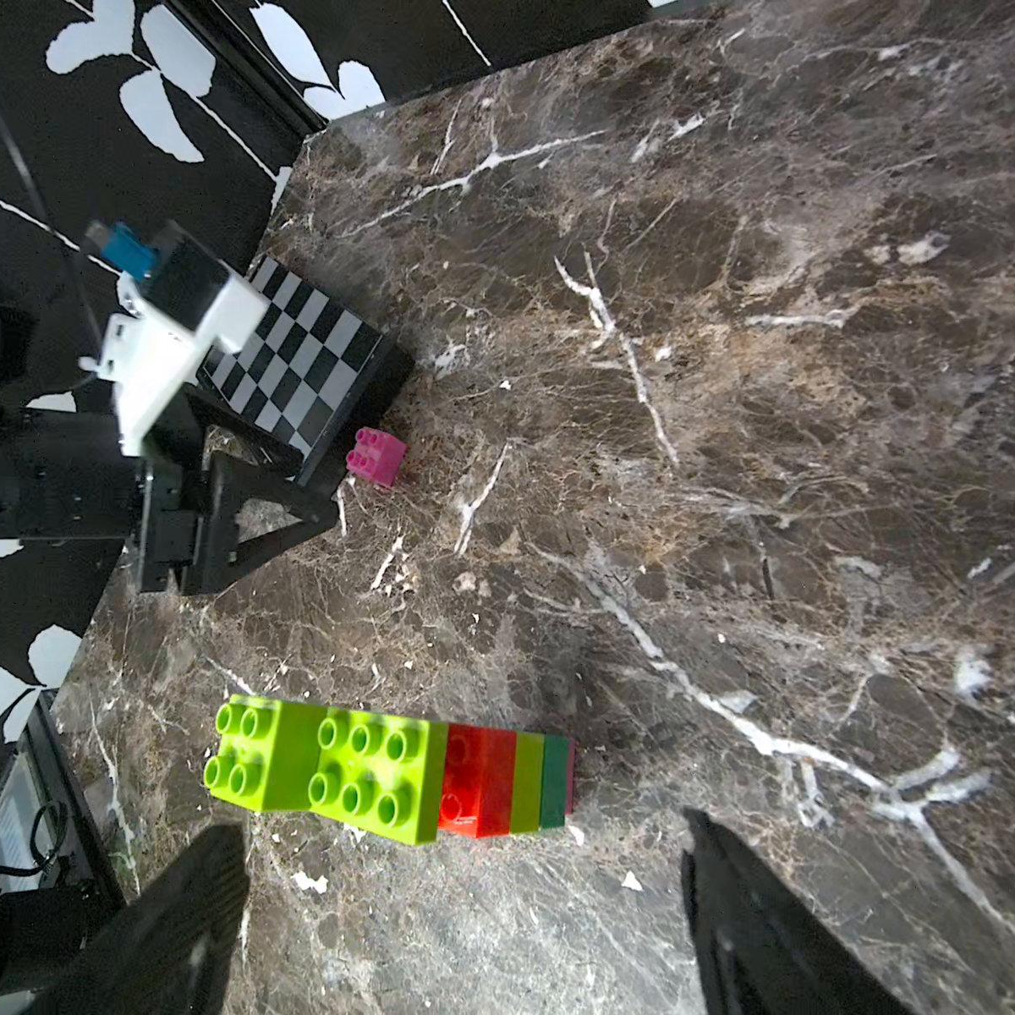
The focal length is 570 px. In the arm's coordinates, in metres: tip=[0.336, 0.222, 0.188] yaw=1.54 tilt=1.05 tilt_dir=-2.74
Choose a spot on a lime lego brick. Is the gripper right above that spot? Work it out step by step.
Lime lego brick: at (378, 780)
Spot straight below the gripper: (726, 830)
Gap right in the picture ≈ -0.068 m
Gap up in the picture ≈ 0.013 m
Picture right, in the arm's axes = (cos(yaw), sin(yaw)) = (cos(1.54), sin(1.54)) = (0.031, 1.000)
Picture up, in the arm's axes = (-sin(yaw), cos(yaw)) = (-1.000, 0.031)
Move = gap right × picture right + gap up × picture up = -0.068 × (0.031, 1.000) + 0.013 × (-1.000, 0.031) = (-0.015, -0.068) m
New position = tip + move = (0.336, 0.222) + (-0.015, -0.068) = (0.321, 0.154) m
Distance to move = √((-0.015)² + (-0.068)²) = 0.070 m
Lined up (within 0.02 m)? 0.070 ≥ 0.02, so no
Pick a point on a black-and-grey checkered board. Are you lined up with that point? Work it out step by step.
Black-and-grey checkered board: at (288, 378)
Spot straight below the gripper: (726, 830)
Gap right in the picture ≈ -0.285 m
Gap up in the picture ≈ 0.312 m
Picture right, in the arm's axes = (cos(yaw), sin(yaw)) = (cos(1.54), sin(1.54)) = (0.031, 1.000)
Picture up, in the arm's axes = (-sin(yaw), cos(yaw)) = (-1.000, 0.031)
Move = gap right × picture right + gap up × picture up = -0.285 × (0.031, 1.000) + 0.312 × (-1.000, 0.031) = (-0.321, -0.275) m
New position = tip + move = (0.336, 0.222) + (-0.321, -0.275) = (0.015, -0.053) m
Distance to move = √((-0.321)² + (-0.275)²) = 0.423 m
Lined up (within 0.02 m)? 0.423 ≥ 0.02, so no
